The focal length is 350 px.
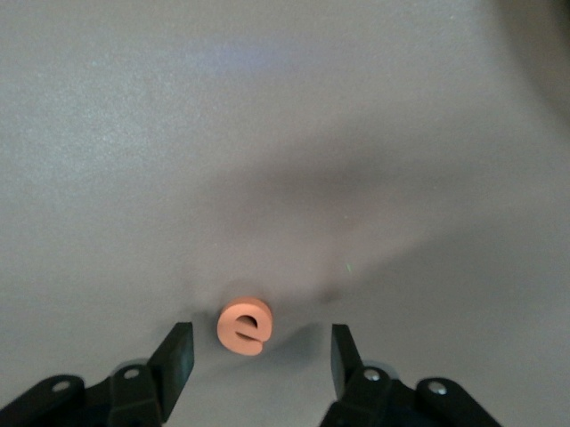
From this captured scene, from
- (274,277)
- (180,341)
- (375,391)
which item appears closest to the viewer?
(375,391)

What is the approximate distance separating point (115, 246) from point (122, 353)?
5.4 cm

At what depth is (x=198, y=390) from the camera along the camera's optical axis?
0.564 feet

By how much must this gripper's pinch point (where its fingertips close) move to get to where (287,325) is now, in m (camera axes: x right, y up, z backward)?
(0.011, 0.006, -0.004)

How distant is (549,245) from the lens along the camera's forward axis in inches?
6.50

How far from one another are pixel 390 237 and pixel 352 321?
46 mm

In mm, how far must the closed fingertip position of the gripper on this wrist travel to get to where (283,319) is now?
13

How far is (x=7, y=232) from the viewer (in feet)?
0.505

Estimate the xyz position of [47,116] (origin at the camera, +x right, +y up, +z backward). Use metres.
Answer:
(-0.102, 0.042, -0.146)

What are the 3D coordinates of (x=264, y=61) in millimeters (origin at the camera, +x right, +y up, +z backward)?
(-10, 65, -145)

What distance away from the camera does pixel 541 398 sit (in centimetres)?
18.0

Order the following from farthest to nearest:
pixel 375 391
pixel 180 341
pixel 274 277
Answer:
1. pixel 274 277
2. pixel 180 341
3. pixel 375 391

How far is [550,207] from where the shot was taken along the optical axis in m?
0.162

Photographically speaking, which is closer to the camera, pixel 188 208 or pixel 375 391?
pixel 375 391

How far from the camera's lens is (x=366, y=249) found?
162 mm

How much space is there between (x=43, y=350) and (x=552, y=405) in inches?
10.29

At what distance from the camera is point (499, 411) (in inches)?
7.13

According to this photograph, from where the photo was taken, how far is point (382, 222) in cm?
16.0

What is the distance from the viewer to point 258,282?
163mm

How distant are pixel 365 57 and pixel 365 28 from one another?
1.1 centimetres

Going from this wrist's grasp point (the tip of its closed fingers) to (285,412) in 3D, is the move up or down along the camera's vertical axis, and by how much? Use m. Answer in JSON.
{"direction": "down", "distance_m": 0.042}

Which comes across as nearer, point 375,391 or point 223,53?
point 375,391

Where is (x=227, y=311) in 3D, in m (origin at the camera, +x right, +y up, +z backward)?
(-0.027, -0.045, -0.158)

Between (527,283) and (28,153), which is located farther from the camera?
(527,283)

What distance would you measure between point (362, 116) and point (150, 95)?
0.301 ft

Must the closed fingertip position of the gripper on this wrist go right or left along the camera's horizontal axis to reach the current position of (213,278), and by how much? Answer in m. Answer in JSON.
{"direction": "left", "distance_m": 0.024}

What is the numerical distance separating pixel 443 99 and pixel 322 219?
7.5 cm
